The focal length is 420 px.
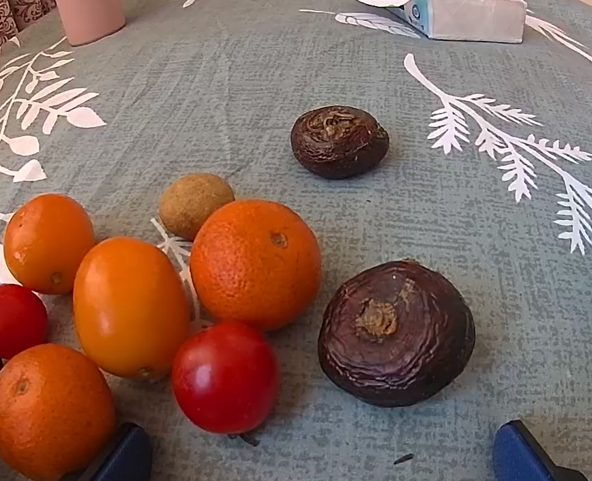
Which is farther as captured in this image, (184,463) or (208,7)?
(208,7)

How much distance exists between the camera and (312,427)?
0.346ft

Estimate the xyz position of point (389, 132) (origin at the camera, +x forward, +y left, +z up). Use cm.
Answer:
(19.6, -4.4, 5.3)

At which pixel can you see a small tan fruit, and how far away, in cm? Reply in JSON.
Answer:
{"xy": [195, 205], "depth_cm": 14.2}

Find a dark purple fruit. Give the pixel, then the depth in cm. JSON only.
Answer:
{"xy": [396, 333], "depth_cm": 10.0}

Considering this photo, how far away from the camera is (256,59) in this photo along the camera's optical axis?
261 mm

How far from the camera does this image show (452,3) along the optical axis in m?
0.26

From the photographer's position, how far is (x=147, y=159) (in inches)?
7.67

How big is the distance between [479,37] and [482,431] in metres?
0.30

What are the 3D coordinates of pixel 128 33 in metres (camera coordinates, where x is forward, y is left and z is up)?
(0.338, 0.156, 0.199)

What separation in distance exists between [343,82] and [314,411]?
0.19 metres

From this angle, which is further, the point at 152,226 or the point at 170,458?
the point at 152,226

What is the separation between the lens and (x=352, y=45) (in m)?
0.27

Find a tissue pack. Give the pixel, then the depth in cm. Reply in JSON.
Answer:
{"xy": [460, 11], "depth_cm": 26.5}

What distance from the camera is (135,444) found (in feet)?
0.30

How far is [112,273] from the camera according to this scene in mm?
106

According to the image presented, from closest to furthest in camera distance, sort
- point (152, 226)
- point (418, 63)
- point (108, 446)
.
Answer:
point (108, 446)
point (152, 226)
point (418, 63)

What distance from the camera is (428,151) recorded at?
7.33 inches

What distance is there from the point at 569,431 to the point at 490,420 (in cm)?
2.7

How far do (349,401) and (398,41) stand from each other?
0.837ft
